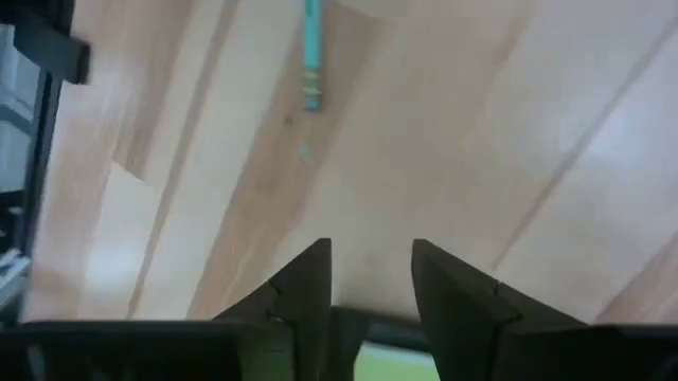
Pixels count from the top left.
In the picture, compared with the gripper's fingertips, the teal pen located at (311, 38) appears higher.
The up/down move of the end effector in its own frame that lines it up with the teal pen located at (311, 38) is 6.7 cm up.
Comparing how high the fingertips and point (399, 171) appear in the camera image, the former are lower.
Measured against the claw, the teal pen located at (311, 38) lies left.
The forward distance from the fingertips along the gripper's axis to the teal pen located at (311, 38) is 7.9 cm.
